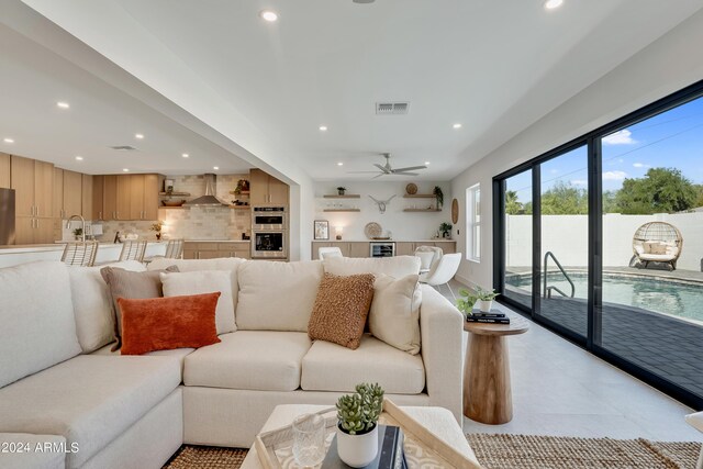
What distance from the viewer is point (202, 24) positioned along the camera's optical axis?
2291mm

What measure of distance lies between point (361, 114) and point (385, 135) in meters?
0.94

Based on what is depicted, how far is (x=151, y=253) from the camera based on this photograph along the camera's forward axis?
215 inches

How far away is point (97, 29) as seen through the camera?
1.96 meters

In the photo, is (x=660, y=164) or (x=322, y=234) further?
(x=322, y=234)

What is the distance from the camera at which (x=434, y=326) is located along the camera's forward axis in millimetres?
1755

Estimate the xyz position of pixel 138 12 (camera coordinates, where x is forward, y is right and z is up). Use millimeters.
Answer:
(2174, -1371, 1431)

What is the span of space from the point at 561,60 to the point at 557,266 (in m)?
2.22

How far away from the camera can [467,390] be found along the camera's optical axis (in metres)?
2.09

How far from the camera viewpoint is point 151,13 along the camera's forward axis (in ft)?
7.15

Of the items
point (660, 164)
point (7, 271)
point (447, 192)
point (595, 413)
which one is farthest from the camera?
point (447, 192)

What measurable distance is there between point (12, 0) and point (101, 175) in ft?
24.0

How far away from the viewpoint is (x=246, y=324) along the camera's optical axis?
2293 mm

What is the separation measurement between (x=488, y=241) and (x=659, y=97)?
3670mm

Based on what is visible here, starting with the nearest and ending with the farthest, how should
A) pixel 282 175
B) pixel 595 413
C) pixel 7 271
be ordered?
1. pixel 7 271
2. pixel 595 413
3. pixel 282 175

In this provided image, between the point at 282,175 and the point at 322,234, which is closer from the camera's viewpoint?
the point at 282,175

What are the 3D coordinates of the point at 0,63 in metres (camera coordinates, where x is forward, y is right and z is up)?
(2.76, -2.88, 1.40)

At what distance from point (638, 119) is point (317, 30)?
104 inches

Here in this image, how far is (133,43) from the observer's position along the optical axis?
2.25 metres

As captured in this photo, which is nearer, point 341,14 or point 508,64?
point 341,14

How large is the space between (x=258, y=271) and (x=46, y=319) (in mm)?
1137

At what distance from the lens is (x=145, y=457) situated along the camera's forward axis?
149cm

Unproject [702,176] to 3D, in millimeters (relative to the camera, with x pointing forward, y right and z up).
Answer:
(2221, 2313, 384)
